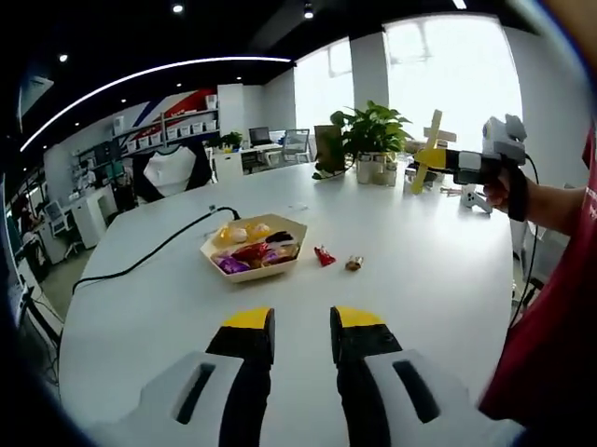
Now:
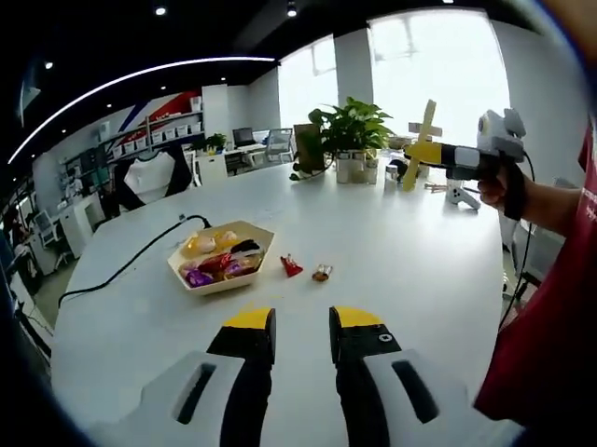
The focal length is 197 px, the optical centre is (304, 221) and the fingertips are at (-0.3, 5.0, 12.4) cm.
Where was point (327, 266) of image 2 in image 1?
[358, 257]
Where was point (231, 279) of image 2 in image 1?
[267, 267]
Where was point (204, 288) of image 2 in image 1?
[240, 275]
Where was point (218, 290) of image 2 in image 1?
[255, 276]
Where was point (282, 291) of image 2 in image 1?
[315, 279]
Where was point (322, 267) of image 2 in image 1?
[353, 258]
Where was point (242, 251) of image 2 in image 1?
[277, 242]
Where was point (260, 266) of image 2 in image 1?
[298, 255]
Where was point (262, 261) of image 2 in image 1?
[299, 250]
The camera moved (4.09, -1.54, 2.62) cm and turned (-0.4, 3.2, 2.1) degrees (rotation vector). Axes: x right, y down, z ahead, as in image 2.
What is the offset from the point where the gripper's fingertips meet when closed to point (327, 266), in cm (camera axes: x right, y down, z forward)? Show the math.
In image 1: (358, 257)
Lens distortion: small
Corrected for the turn = (358, 257) rotated by (0.4, -3.2, -2.1) degrees = (348, 253)
Parallax in x = 348 - 327 = 21 px
Pixels from centre = 348 - 304 = 44 px
Depth = (focal length * move right - pixels from centre * move ahead) / parallax = (197 * 4.09 - 44 * 2.62) / 21 = (805.73 - 115.28) / 21 = 690.45 / 21 = 32.9 cm
Right of the camera ≈ 3.9 cm
Down from the camera ≈ 7.7 cm
From the fingertips = (right, down, depth) - fingertips = (3.9, 7.7, 32.9) - (-0.3, 5.0, 12.4) = (4.2, 2.7, 20.5) cm
Between the fingers? no
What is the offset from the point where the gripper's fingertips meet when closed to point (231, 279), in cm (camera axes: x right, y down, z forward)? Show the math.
In image 1: (267, 267)
Lens distortion: too large to triangulate
Estimated depth ≈ 26.7 cm
Right of the camera ≈ -10.7 cm
Down from the camera ≈ 8.6 cm
From the fingertips = (right, down, depth) - fingertips = (-10.7, 8.6, 26.7) - (-0.3, 5.0, 12.4) = (-10.4, 3.6, 14.3) cm
Between the fingers? no
